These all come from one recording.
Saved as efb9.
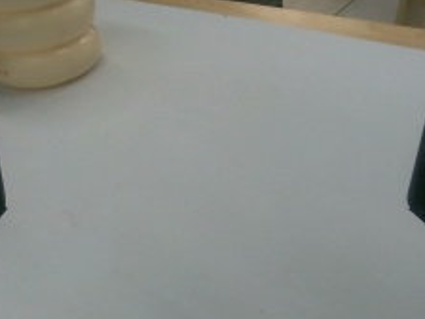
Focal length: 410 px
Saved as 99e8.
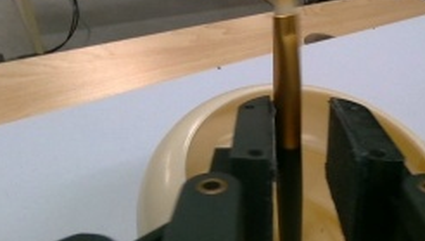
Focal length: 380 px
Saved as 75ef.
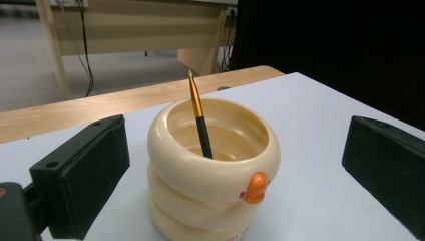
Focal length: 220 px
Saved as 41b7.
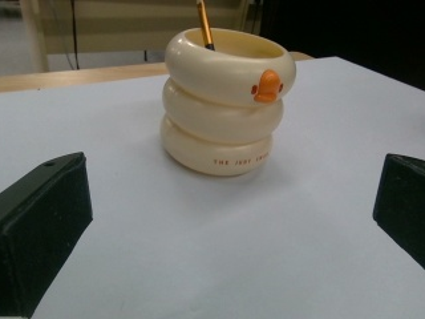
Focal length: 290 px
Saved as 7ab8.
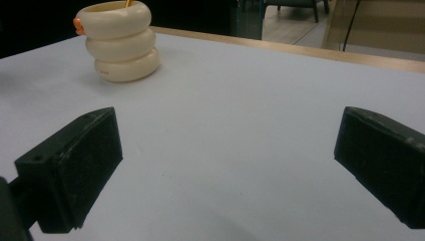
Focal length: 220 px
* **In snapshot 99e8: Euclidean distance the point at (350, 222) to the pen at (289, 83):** 3.8 cm.
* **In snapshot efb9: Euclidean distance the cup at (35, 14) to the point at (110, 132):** 10.8 cm.
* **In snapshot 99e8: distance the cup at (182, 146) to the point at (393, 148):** 5.6 cm.
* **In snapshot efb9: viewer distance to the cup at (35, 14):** 28.8 cm.
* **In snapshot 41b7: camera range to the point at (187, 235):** 19.0 cm.
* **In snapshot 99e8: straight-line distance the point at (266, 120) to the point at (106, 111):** 19.6 cm.
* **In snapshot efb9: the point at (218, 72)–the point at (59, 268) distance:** 20.7 cm.
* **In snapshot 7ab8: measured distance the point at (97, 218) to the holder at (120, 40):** 22.9 cm.
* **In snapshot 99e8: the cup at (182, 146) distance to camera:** 10.7 cm.
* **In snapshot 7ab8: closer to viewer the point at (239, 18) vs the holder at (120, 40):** The holder at (120, 40).
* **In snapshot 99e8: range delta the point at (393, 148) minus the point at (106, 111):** -19.1 cm.
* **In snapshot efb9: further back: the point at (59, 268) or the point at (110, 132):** The point at (110, 132).
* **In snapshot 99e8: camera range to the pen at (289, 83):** 9.7 cm.
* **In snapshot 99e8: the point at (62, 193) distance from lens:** 21.7 cm.
